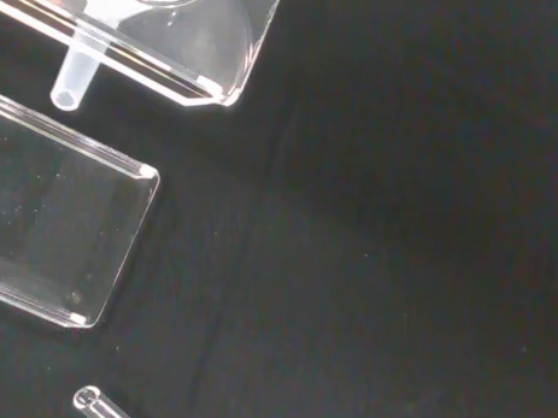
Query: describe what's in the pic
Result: Clear plastic containers and tube-like pieces sit along the left side of a dark surface that is otherwise mostly empty.
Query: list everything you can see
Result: Two clear plastic containers, a translucent whitish tube-shaped piece, a clear tube end and a dark surface.
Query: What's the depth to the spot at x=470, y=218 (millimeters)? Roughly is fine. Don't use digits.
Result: four hundred eighty-nine millimetres
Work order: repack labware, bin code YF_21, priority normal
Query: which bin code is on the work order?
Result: The bin code is YF_21.
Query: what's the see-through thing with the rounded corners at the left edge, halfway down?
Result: It's a clear plastic container, like a shallow tray or box.
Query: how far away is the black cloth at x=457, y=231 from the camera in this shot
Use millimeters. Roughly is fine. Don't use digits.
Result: four hundred seventy-nine millimetres
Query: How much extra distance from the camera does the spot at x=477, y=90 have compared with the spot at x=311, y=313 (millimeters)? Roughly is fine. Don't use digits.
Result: one hundred forty millimetres
